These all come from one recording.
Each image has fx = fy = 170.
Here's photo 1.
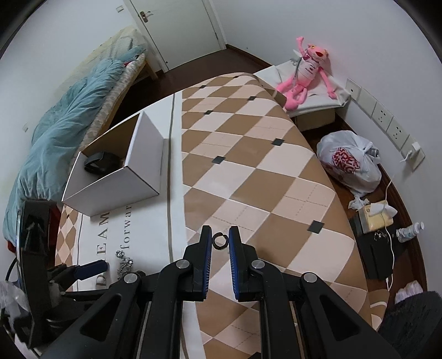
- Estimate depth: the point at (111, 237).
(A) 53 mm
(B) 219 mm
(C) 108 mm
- (B) 219 mm
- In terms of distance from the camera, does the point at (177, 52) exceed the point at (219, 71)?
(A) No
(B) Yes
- (B) Yes
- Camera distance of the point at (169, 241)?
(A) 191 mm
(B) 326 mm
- (A) 191 mm
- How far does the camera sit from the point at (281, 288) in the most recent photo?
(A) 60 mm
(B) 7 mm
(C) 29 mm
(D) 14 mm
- (A) 60 mm
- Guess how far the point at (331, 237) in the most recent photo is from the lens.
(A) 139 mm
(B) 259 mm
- (A) 139 mm
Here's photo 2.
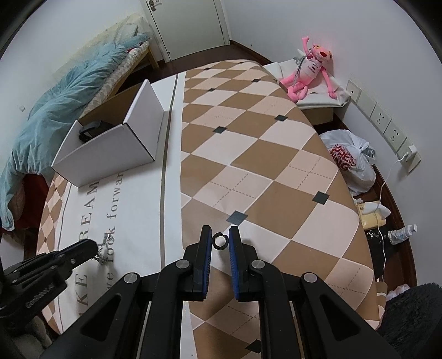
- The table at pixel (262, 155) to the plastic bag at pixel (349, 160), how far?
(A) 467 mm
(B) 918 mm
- (A) 467 mm
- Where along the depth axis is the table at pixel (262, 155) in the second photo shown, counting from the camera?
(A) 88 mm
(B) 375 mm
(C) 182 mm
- (C) 182 mm
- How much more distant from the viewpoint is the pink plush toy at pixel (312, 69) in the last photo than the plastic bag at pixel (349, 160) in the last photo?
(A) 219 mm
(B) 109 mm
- (B) 109 mm
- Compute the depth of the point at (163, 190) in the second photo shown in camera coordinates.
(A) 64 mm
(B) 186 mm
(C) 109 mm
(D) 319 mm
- (B) 186 mm
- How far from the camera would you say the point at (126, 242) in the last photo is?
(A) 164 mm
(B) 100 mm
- (A) 164 mm
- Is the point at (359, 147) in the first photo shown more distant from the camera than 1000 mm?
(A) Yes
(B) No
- (B) No
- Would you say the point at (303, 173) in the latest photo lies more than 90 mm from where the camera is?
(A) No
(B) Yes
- (B) Yes
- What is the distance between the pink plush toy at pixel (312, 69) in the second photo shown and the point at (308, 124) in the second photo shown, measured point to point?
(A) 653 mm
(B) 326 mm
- (A) 653 mm
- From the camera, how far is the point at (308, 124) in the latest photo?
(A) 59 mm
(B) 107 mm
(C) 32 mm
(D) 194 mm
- (D) 194 mm
